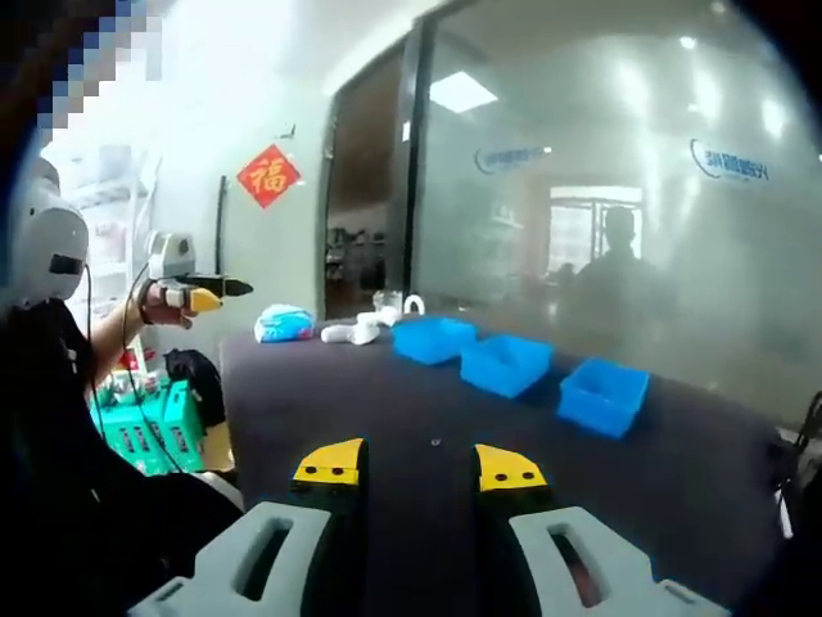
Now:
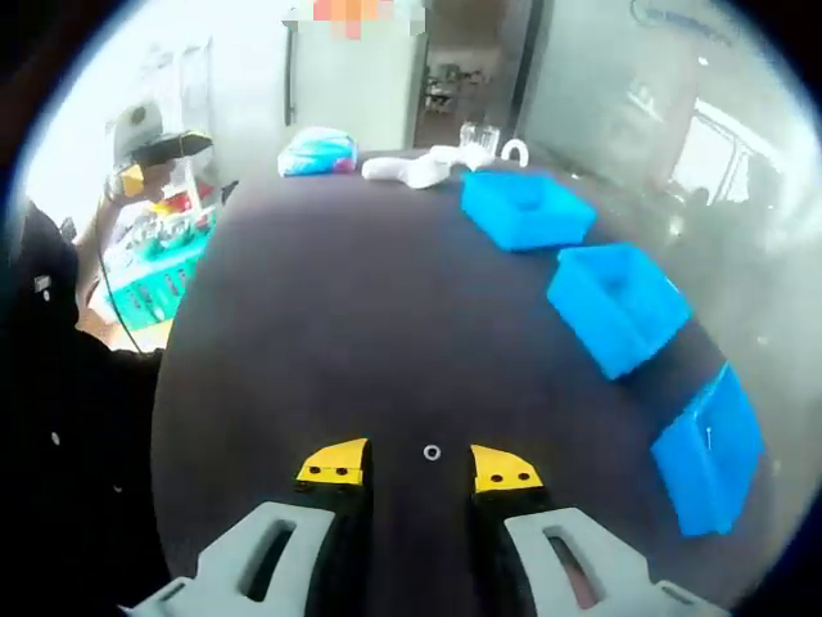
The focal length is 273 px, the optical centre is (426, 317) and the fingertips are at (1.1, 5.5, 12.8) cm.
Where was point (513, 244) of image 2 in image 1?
[434, 360]
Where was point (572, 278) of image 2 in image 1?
[470, 359]
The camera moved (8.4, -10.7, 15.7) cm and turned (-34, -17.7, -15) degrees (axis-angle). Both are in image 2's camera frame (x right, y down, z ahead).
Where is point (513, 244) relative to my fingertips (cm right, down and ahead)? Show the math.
Same point in image 1: (434, 360)
Lens distortion: too large to triangulate
Estimated depth ≈ 28.5 cm
Right of the camera ≈ 9.7 cm
Down from the camera ≈ -8.1 cm
From the fingertips = (right, down, depth) − fingertips = (9.7, -8.1, 28.5) − (1.1, 5.5, 12.8) = (8.6, -13.6, 15.7) cm
Would the fingertips close on that exact spot? no
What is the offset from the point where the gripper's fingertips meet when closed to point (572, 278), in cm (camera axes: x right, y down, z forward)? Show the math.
Same point in image 1: (470, 359)
Lens distortion: too large to triangulate
Estimated depth ≈ 21.2 cm
Right of the camera ≈ 12.7 cm
Down from the camera ≈ -3.4 cm
From the fingertips = (right, down, depth) − fingertips = (12.7, -3.4, 21.2) − (1.1, 5.5, 12.8) = (11.6, -8.9, 8.4) cm
Would the fingertips close on that exact spot? no
